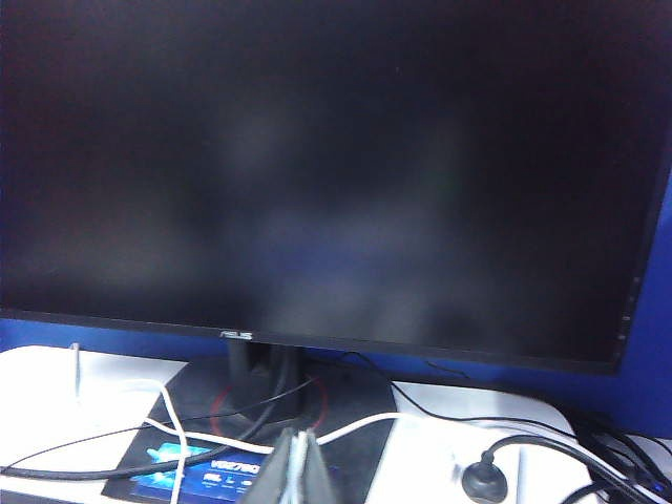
Q: closer one? the surface at x=247, y=324 / the surface at x=422, y=410
A: The surface at x=247, y=324
Q: Could you work out the distance between the surface at x=631, y=224 and the surface at x=200, y=210? A rough figure will do.
A: 312 mm
Q: At what distance from the camera does the surface at x=200, y=210 appear? A rough figure will do.
A: 379 mm
Q: Quick one: depth of the surface at x=280, y=250? A rough figure will do.
A: 378 mm
Q: In this picture, how far from the camera is the surface at x=631, y=224? A rough figure will do.
A: 320 mm
Q: Estimate how far from the lens the surface at x=565, y=401 is. A rough figure will do.
A: 539 mm
Q: I want to know how far the surface at x=543, y=308 is from the camera. A rough figure will do.
A: 353 mm
